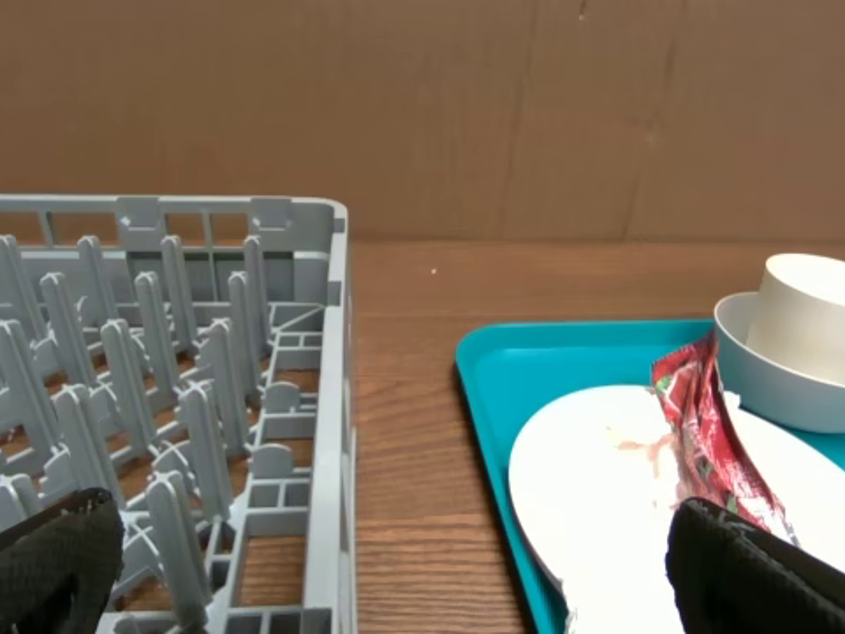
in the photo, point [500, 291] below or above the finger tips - Above.
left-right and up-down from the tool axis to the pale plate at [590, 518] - Right: 97 mm and down: 142 mm.
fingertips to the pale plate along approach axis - 141 mm.
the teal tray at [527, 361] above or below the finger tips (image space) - Above.
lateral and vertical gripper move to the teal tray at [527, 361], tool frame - Right: 95 mm and down: 141 mm.
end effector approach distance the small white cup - 231 mm.
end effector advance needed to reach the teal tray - 293 mm.
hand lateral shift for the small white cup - Right: 254 mm.
